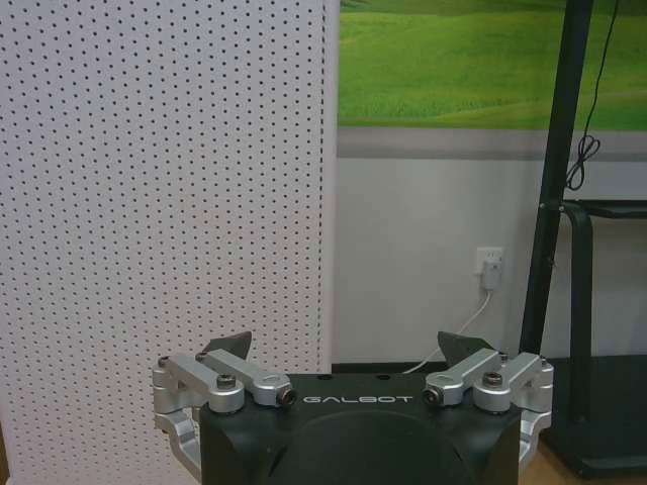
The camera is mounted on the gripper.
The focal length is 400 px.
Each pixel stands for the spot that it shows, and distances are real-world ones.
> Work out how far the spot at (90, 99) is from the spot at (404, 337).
40.2 in
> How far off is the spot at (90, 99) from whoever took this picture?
21.4 in
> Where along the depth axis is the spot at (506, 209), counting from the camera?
45.7 in
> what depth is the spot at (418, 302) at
47.7 in
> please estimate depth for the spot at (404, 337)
48.7 in
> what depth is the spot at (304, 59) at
21.7 in
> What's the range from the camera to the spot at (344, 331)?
48.0 in
